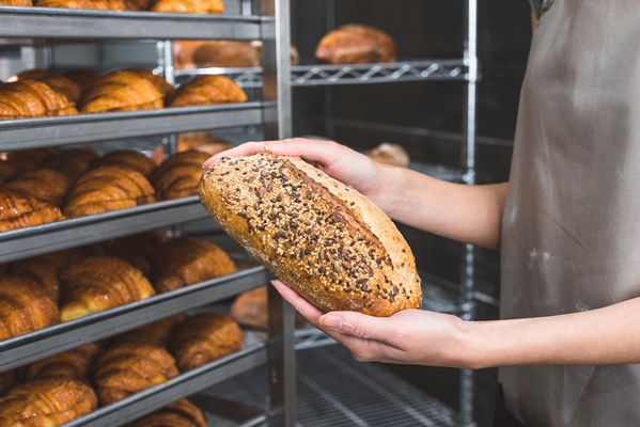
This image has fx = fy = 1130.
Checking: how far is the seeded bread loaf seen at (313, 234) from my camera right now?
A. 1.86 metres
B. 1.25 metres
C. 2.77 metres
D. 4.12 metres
B
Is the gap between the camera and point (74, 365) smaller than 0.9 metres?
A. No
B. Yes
A
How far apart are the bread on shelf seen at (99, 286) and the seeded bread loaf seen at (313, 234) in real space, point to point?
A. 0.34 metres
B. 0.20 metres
A
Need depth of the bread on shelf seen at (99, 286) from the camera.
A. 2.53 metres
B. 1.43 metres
B
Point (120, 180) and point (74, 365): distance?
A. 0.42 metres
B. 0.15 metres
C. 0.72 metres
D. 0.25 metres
D
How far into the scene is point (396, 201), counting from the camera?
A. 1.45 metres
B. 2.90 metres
A
